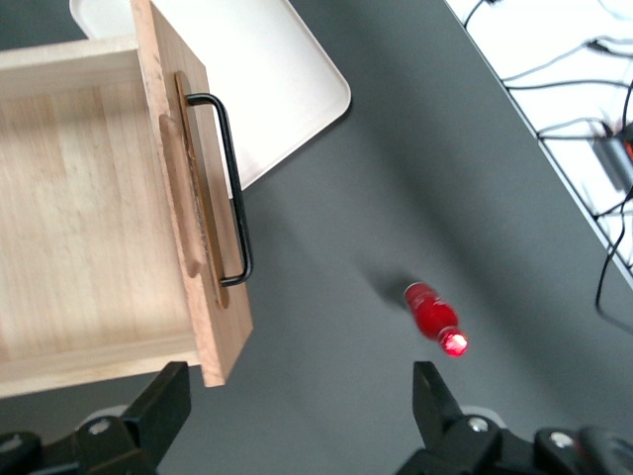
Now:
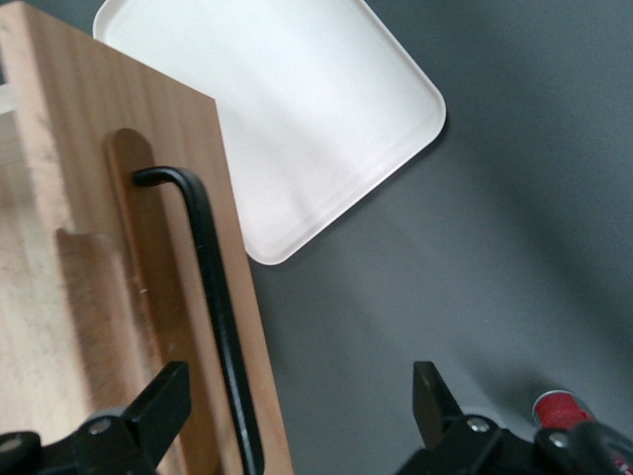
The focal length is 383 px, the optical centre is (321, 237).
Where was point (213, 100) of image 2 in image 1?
[204, 67]
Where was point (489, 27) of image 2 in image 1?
[378, 43]
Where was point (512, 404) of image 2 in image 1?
[391, 295]
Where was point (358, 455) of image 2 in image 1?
[286, 345]
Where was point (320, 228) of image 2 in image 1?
[261, 173]
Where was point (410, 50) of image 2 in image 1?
[328, 52]
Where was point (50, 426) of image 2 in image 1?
[76, 287]
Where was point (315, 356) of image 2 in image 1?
[254, 271]
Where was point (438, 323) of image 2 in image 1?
[344, 241]
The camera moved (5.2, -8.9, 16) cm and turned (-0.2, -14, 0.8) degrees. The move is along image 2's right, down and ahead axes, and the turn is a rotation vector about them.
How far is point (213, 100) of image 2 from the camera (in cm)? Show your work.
Match in image 1: (204, 67)
Lens distortion: small
Corrected for the turn = (204, 67) rotated by (0.2, 14, -0.8) degrees = (299, 74)
Parallax in x = 299 − 213 = 86 px
Pixels from centre = 299 − 321 = -22 px
Depth = (focal length × move right − pixels from centre × move ahead) ÷ parallax = (383 × 5.2 − (-22) × 16) ÷ 86 = (1991.6 − (-352)) ÷ 86 = 2343.6 ÷ 86 = 27.3 cm
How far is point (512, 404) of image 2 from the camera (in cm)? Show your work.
Match in image 1: (391, 295)
Lens distortion: small
Corrected for the turn = (391, 295) rotated by (0.2, 14, -0.8) degrees = (495, 296)
Parallax in y = 296 − 404 = -108 px
Pixels from centre = 296 − 237 = 59 px
Depth = (focal length × move down − pixels from centre × move ahead) ÷ parallax = (383 × (-8.9) − 59 × 16) ÷ (-108) = (-3408.7 − 944) ÷ (-108) = -4352.7 ÷ (-108) = 40.3 cm
